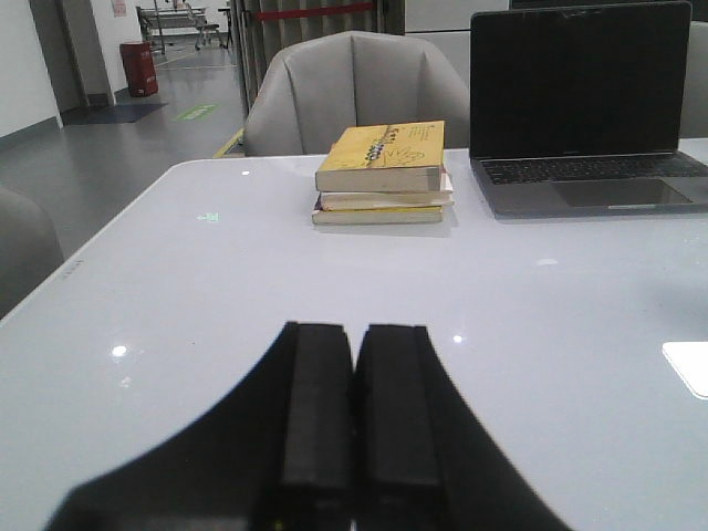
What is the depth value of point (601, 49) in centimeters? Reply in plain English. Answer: Point (601, 49) sits about 76.4 cm away.
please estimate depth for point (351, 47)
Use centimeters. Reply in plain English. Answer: Looks like 116.4 cm.
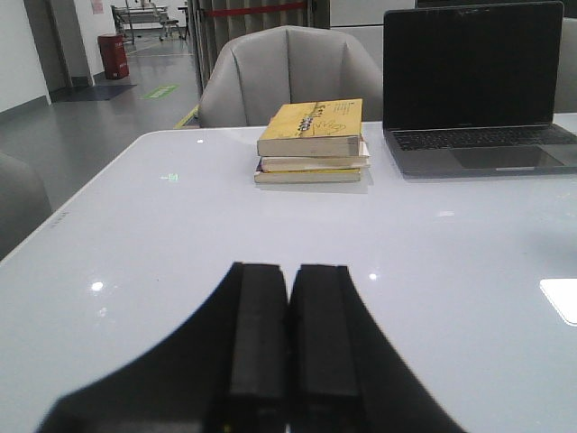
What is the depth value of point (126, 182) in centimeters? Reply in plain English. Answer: Point (126, 182) sits about 68.0 cm away.
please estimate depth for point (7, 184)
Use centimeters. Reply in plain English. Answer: Looks like 71.3 cm.
